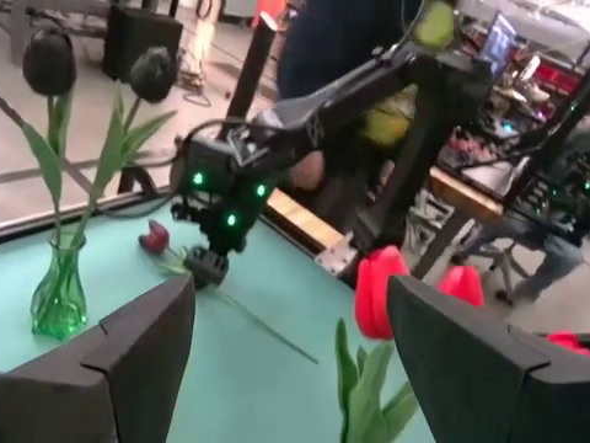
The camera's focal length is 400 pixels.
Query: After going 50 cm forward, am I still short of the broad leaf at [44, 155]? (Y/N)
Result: N
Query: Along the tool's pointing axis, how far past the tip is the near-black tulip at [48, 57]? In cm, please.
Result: Roughly 19.2 cm ahead of the tips.
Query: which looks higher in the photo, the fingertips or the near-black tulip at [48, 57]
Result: The near-black tulip at [48, 57] is higher in the photo.
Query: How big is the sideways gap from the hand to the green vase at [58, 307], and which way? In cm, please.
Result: Close to 23.8 cm left.
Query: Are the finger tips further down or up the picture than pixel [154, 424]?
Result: In the picture, the finger tips appear further up.
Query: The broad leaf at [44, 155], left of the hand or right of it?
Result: Left, I think.
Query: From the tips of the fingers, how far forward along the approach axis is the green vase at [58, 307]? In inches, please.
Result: Roughly 11.5 in.
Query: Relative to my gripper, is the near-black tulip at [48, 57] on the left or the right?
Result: That's left.
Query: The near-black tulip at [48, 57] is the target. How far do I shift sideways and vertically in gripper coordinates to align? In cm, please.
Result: Shift 15.3 cm left and 7.1 cm up.
